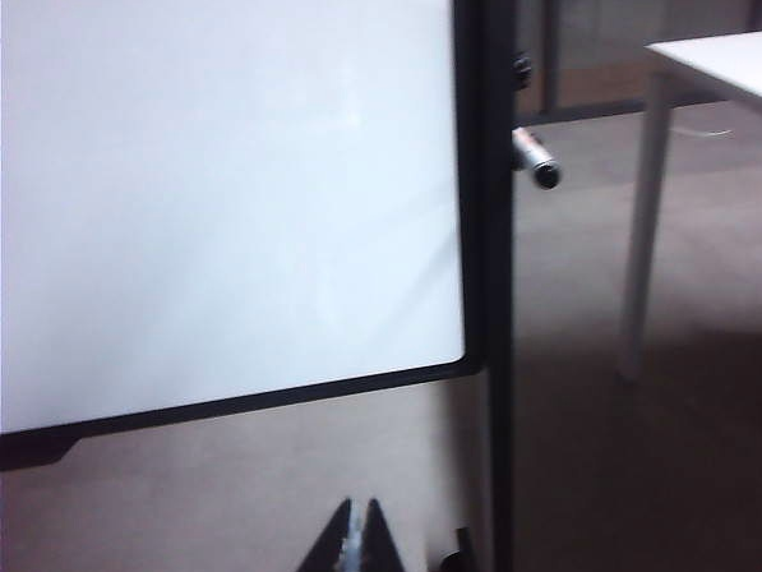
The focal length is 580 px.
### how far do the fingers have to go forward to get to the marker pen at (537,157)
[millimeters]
296 mm

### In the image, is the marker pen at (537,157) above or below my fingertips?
above

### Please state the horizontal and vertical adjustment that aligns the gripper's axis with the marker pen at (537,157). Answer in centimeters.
8.1 cm right, then 4.4 cm down

